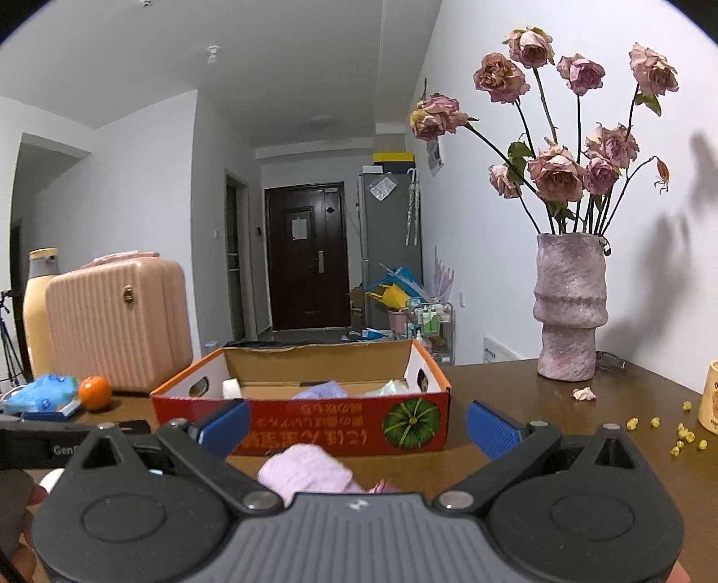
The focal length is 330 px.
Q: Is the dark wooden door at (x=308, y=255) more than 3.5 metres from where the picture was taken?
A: Yep.
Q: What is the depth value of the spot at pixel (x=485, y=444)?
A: Approx. 0.11 metres.
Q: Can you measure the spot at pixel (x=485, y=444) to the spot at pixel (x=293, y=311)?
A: Approx. 4.85 metres.
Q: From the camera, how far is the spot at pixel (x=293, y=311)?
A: Approx. 4.84 metres.
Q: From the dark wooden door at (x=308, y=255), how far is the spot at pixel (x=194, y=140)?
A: Approx. 2.54 metres.
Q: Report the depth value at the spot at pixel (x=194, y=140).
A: Approx. 2.36 metres.
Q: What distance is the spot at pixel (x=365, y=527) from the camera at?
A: Approx. 0.05 metres.
